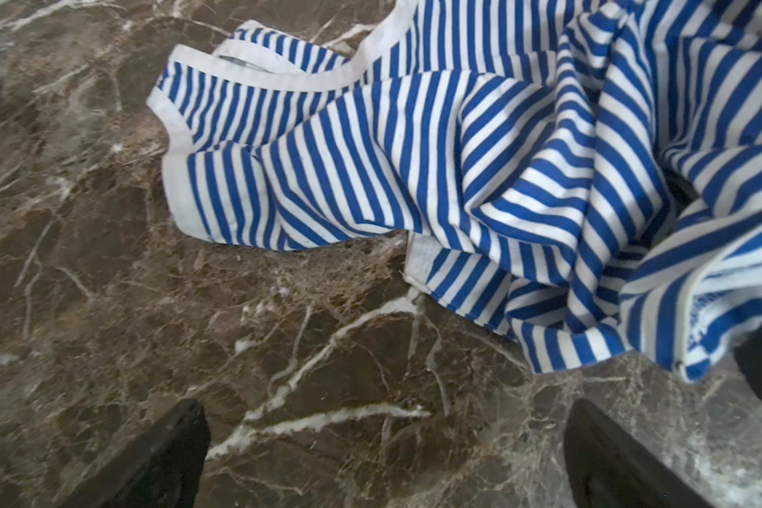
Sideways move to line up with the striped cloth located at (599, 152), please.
8.1 centimeters to the right
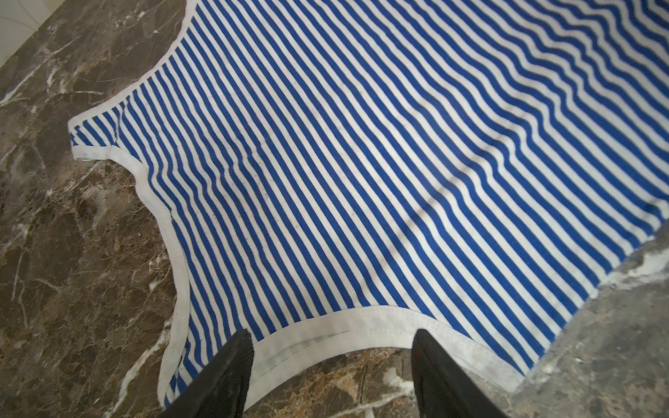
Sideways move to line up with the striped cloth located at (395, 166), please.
4.6 centimeters to the right
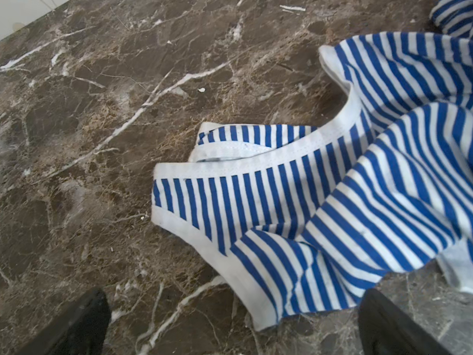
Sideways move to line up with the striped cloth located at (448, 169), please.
12.1 centimeters to the right
